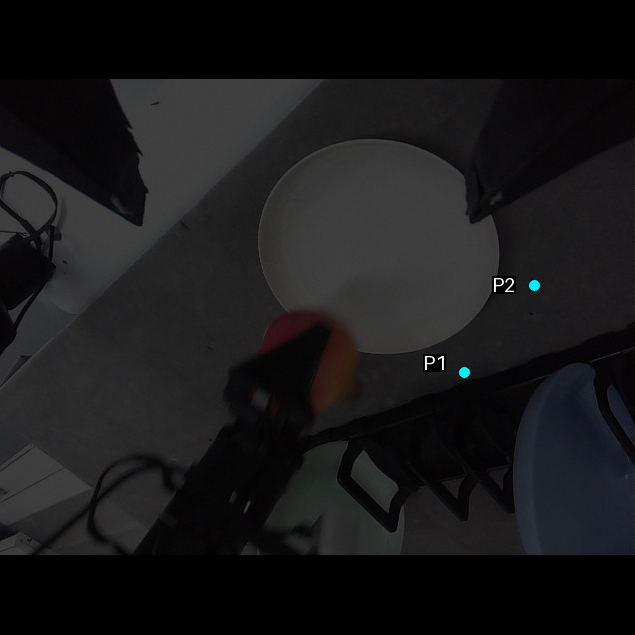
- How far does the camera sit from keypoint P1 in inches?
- 18.1 in
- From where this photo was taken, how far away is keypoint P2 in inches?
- 15.1 in
